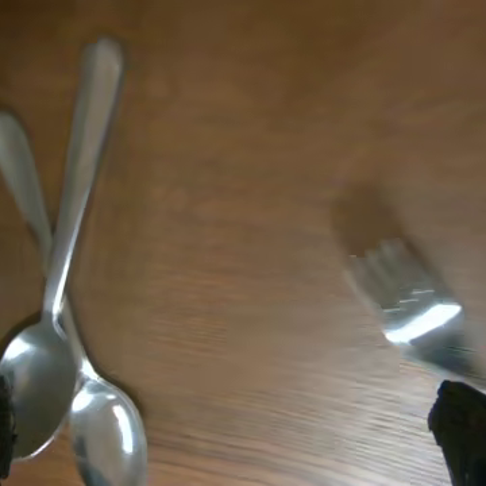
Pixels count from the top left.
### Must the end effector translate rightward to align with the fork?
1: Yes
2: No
1

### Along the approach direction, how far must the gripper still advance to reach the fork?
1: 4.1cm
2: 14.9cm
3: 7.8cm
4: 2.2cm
3

